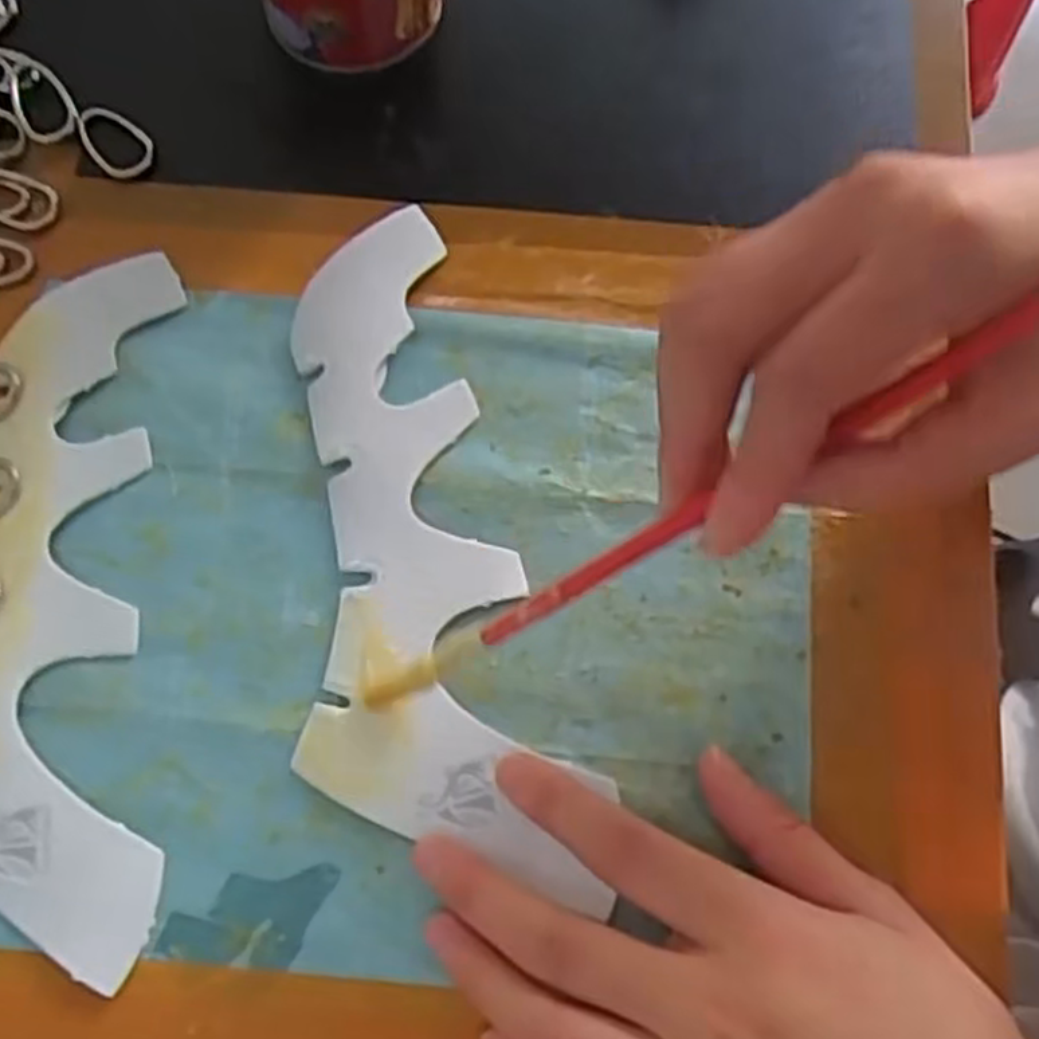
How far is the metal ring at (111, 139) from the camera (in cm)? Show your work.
Edge pixels: (77, 120), (152, 171)
Physical span ≈ 3.2 cm
Span in pixels = √((152 − 77)² + (171 − 120)²) = 91 px
Focal length ≈ 1030 px
Depth = focal length × physical span / span in pixels = 1030 × 3.2 / 91 = 36.2 cm
